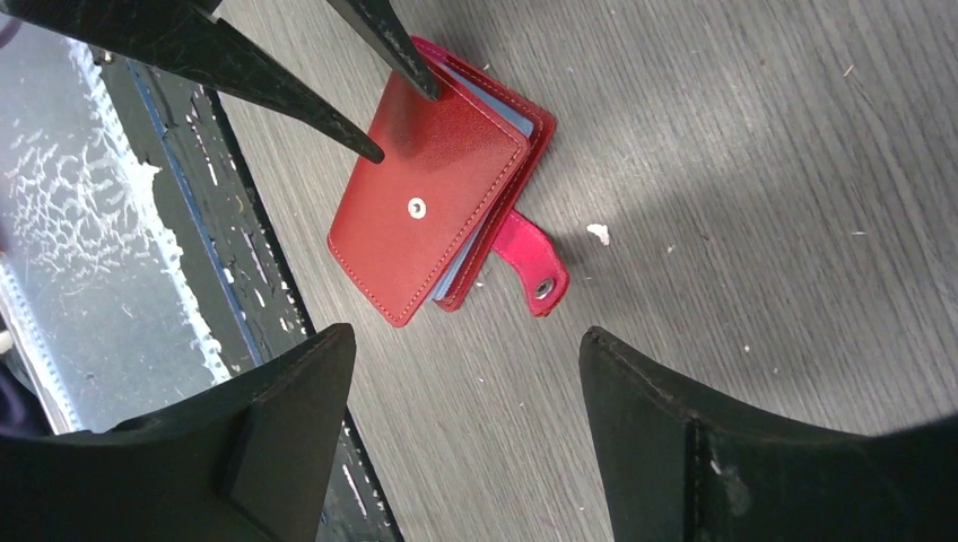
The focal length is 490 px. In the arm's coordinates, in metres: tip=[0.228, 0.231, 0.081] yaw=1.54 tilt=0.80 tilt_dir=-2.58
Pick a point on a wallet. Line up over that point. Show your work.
Wallet: at (427, 215)
Where the gripper would land: (531, 296)
Error right in the picture ~ -0.046 m
Error up in the picture ~ 0.030 m
Picture right, in the arm's axes = (cos(yaw), sin(yaw)) = (cos(1.54), sin(1.54)) = (0.031, 1.000)
Picture up, in the arm's axes = (-sin(yaw), cos(yaw)) = (-1.000, 0.031)
Move = error right * picture right + error up * picture up = -0.046 * (0.031, 1.000) + 0.030 * (-1.000, 0.031) = (-0.031, -0.045) m
Target = tip + move = (0.228, 0.231) + (-0.031, -0.045) = (0.197, 0.186) m
Distance to move = sqrt((-0.031)**2 + (-0.045)**2) = 0.055 m
Lined up already (within 0.02 m)? 0.055 >= 0.02, so no
